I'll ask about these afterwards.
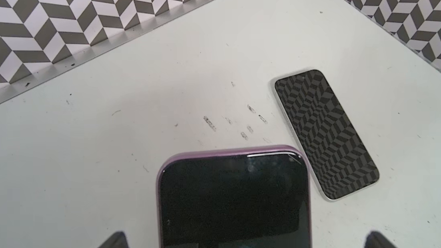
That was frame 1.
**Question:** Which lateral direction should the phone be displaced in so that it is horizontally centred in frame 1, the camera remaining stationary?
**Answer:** left

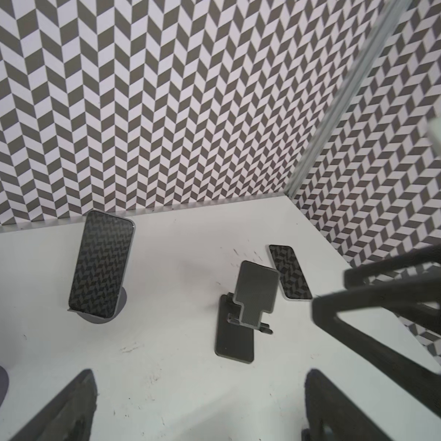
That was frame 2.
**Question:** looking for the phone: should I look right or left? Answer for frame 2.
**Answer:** left

